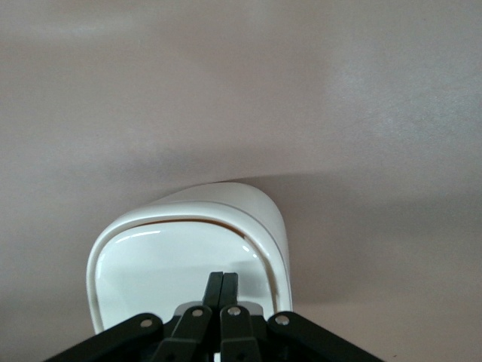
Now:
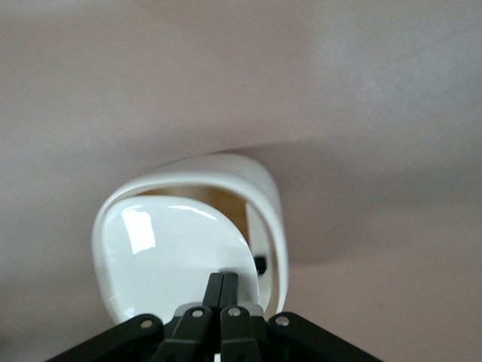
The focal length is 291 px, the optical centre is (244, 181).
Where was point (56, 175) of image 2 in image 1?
[63, 195]
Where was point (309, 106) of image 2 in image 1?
[324, 140]
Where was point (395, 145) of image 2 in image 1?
[413, 184]
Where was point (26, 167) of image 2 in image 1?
[35, 186]
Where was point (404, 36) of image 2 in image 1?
[424, 74]
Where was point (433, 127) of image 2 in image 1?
[454, 167]
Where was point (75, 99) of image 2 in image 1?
[89, 121]
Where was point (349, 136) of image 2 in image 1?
[365, 172]
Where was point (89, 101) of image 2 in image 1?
[102, 124]
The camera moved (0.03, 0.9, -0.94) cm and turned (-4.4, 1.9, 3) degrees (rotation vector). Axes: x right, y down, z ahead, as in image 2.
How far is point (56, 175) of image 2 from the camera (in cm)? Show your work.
Match in image 1: (63, 195)
Lens distortion: small
With the camera's turn undone = (63, 195) rotated by (4.4, -1.9, -3) degrees = (50, 183)
Shift in y = 183 − 175 = 8 px, too small to triangulate
Depth by eye ≈ 32.2 cm
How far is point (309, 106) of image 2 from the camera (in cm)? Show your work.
Match in image 1: (324, 140)
Lens distortion: small
With the camera's turn undone = (324, 140) rotated by (4.4, -1.9, -3) degrees = (312, 113)
Shift in y = 113 − 106 = 7 px, too small to triangulate
Depth by eye ≈ 27.6 cm
